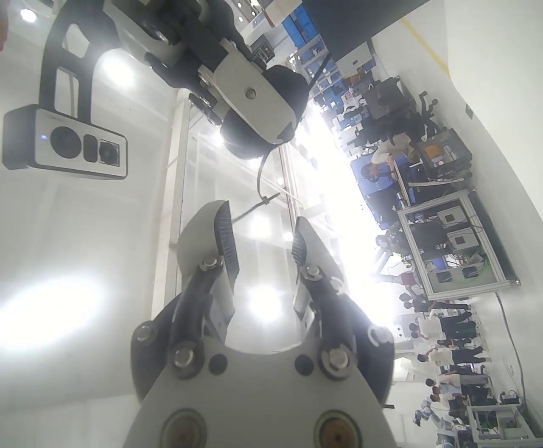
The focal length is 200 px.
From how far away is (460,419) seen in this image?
9.664 feet

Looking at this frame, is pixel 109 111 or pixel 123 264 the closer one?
pixel 123 264

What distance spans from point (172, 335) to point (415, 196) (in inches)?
136.91

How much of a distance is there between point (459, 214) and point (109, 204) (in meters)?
5.352

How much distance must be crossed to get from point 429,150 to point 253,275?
4.107 meters

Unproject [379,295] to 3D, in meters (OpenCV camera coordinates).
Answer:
(2.464, 1.545, 4.273)

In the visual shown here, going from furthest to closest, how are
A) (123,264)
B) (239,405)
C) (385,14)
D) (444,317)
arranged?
(444,317), (123,264), (385,14), (239,405)

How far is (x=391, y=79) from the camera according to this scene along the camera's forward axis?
351.9 centimetres

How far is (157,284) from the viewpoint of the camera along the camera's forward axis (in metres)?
3.888

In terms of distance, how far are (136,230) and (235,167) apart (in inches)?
122.78

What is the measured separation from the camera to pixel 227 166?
5.685 meters

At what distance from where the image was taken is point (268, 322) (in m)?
4.887

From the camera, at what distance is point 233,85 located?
0.317 ft

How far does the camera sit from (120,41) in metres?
0.125

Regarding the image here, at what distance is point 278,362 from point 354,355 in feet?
0.076

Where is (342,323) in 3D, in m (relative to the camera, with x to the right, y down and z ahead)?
(0.027, 0.034, 0.069)

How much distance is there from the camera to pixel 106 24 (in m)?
0.117

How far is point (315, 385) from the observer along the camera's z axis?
2.15 inches

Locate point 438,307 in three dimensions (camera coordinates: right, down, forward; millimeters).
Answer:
(3395, 1632, 3768)

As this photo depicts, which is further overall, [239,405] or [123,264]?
[123,264]

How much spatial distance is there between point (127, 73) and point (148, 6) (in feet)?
20.951

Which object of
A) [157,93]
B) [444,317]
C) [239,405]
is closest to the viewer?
[239,405]

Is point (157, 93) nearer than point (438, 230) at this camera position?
No
